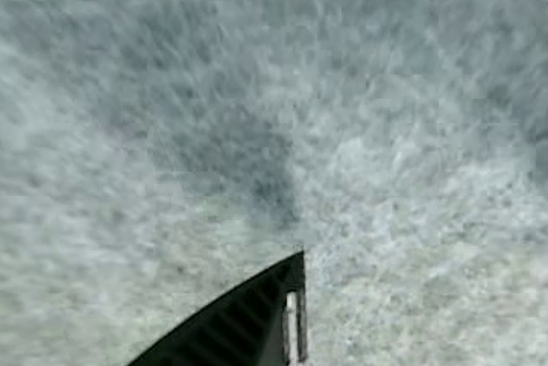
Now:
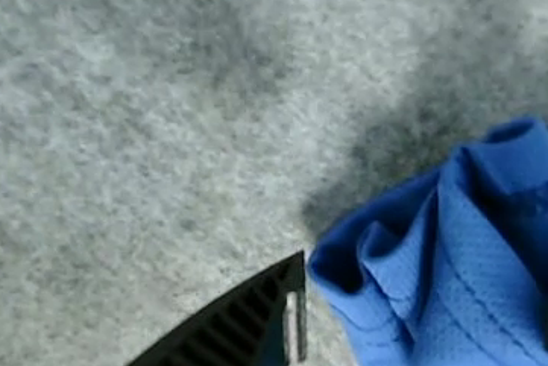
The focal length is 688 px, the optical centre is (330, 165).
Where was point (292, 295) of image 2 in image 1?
on the gripper
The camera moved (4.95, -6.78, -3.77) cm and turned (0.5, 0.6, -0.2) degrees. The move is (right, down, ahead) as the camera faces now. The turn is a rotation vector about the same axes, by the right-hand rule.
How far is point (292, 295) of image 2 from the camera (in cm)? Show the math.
Same point in image 1: it moves with the camera, so can't triangulate
Depth by eye ≈ 12.4 cm
